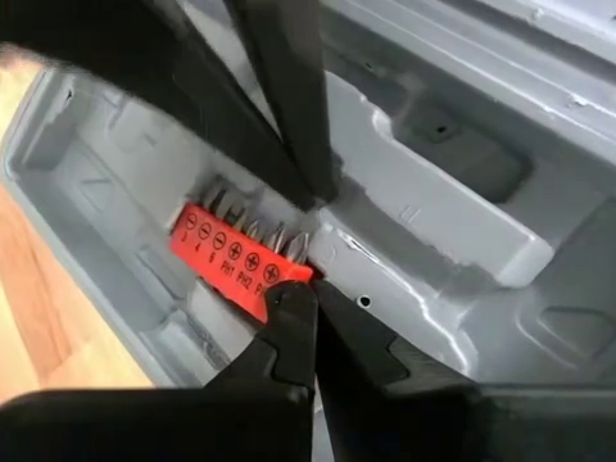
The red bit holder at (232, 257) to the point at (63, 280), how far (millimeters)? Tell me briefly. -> approx 68 millimetres
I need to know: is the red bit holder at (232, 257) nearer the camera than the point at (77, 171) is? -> yes
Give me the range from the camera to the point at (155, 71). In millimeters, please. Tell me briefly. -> Looks like 64 millimetres.
